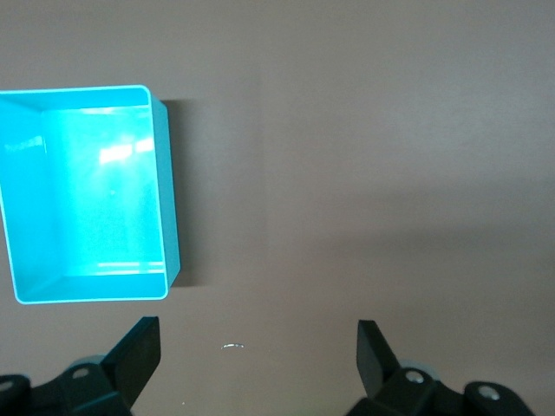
* **distance, fingertips to the bin at (169, 217):** 44.0 cm
